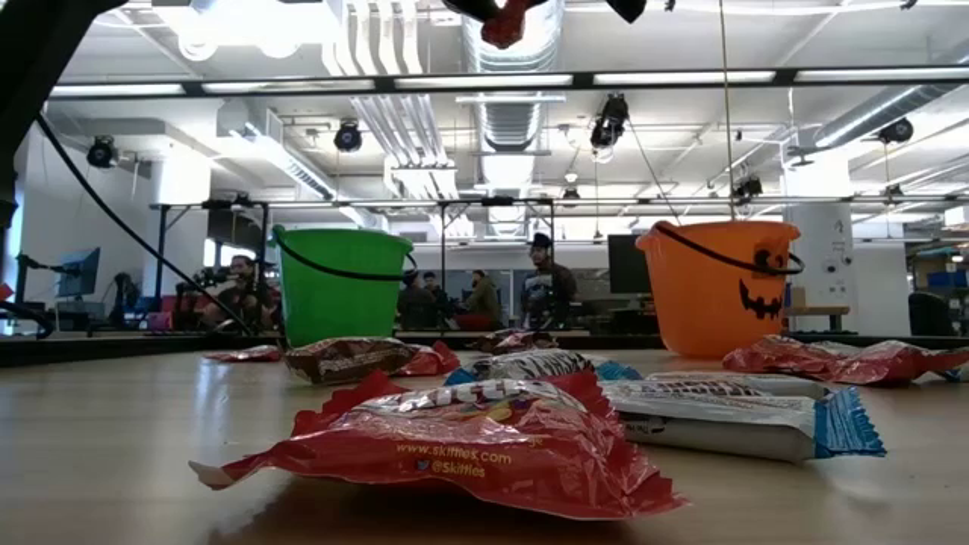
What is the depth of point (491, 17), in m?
0.501
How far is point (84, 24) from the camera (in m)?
0.432
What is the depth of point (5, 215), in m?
0.413
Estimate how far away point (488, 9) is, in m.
0.498
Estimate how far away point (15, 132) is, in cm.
40.8
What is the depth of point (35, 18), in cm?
39.6
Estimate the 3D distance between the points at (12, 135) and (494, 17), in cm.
43.4
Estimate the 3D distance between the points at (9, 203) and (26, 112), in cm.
7.7
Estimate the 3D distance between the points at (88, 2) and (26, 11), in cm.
4.6
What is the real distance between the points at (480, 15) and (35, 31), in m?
0.377
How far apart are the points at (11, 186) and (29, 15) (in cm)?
13.8
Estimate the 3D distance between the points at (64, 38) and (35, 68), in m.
0.037
